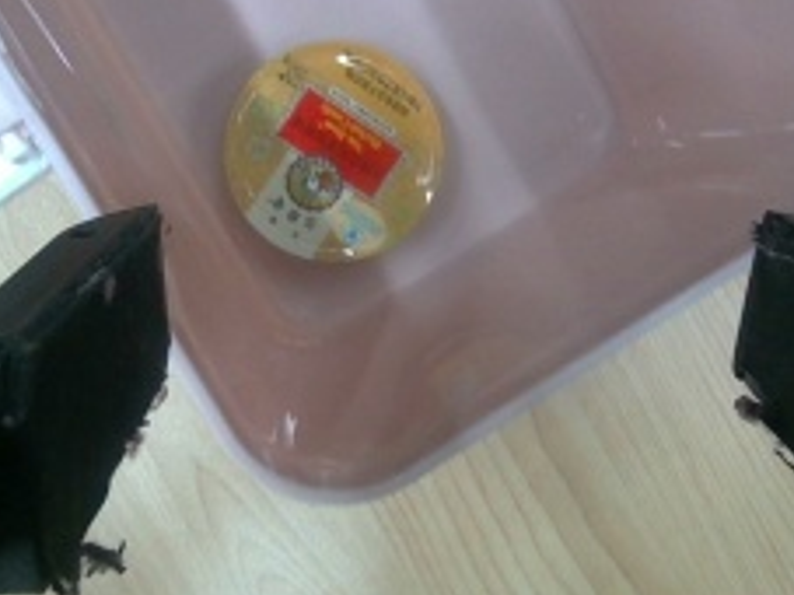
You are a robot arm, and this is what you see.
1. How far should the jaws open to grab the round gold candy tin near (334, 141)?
Approximately 6.9 centimetres.
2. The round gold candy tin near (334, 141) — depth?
Somewhere near 24.1 centimetres.
